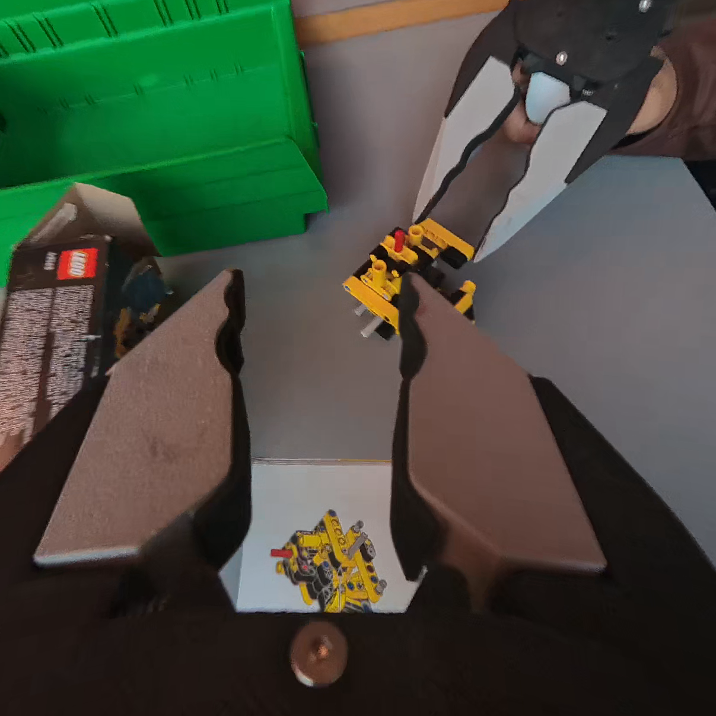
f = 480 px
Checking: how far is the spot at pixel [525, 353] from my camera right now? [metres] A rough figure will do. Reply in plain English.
0.31 m from the camera.
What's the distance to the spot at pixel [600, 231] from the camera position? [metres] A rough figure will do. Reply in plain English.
It's about 0.34 m away.
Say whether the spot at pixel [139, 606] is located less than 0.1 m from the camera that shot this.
Yes.
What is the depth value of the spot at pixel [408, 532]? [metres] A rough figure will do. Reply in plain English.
It's about 0.08 m away.
